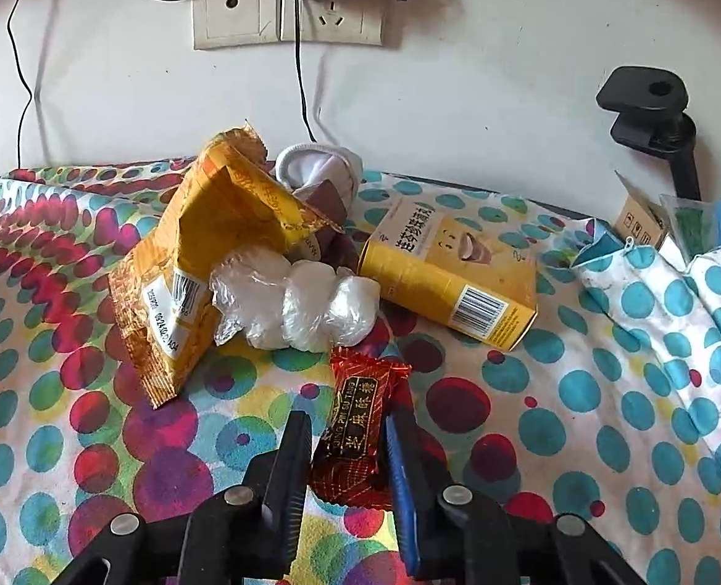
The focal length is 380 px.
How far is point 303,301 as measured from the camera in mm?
154

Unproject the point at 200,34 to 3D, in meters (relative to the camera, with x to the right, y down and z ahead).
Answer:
(-0.140, -0.238, 0.264)

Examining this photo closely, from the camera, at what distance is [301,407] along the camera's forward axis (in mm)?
153

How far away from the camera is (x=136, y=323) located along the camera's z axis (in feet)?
0.557

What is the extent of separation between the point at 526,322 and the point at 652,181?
28.6 centimetres

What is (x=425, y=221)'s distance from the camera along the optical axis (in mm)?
197

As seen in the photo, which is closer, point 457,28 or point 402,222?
point 402,222

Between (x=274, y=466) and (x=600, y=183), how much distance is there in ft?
1.237

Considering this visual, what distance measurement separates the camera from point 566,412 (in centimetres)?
15.6

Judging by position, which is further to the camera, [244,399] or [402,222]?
[402,222]

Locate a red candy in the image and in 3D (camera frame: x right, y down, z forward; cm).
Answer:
[358,433], at (0.0, 4.6, 11.8)

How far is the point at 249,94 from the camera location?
309 mm

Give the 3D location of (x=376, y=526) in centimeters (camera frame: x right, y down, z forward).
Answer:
(0.6, 8.2, 11.6)

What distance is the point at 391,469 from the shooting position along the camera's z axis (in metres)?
0.096

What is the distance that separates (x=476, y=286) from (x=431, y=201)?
15.3 centimetres

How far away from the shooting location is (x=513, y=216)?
0.963 feet

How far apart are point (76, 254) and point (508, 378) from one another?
299 millimetres

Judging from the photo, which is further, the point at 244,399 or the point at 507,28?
the point at 507,28

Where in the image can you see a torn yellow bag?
(207, 253)
